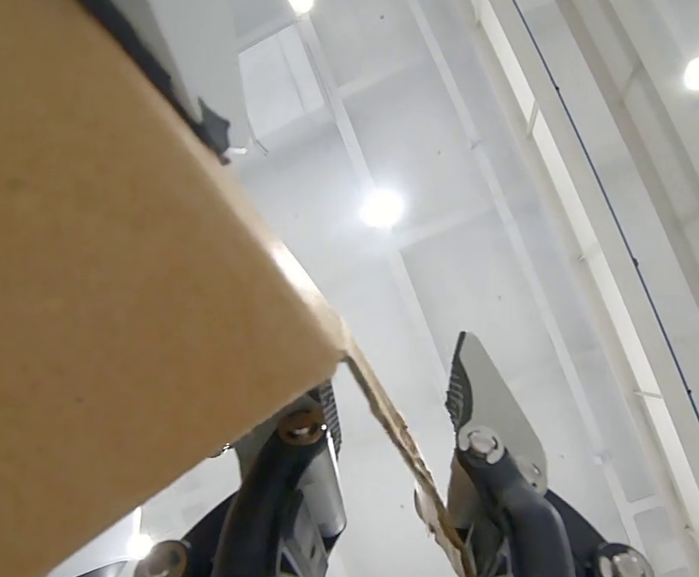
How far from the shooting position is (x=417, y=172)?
5060mm

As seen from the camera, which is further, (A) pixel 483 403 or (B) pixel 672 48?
(B) pixel 672 48

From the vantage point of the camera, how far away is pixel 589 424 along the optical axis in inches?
169.28

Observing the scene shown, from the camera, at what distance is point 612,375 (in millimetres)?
4263

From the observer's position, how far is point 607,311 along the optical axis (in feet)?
13.337

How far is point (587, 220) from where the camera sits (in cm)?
393.2

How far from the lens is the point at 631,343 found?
3731 millimetres

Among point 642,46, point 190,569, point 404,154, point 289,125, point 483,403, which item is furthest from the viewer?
point 289,125

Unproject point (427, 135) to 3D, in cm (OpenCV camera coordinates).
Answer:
(92.6, -181.3, 505.7)

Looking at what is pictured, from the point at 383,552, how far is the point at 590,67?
6.065 metres

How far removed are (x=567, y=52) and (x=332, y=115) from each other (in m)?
2.772

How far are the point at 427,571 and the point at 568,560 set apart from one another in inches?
219.97

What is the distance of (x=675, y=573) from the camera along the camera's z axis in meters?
3.793

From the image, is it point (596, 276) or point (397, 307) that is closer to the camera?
point (596, 276)

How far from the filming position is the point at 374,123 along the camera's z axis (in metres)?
5.261

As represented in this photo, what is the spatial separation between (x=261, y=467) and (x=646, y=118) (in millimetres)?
5341

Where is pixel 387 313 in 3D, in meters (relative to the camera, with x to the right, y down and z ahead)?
(0.466, 0.304, 5.007)

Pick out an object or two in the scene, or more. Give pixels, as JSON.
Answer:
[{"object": "carton", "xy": [45, 269]}]
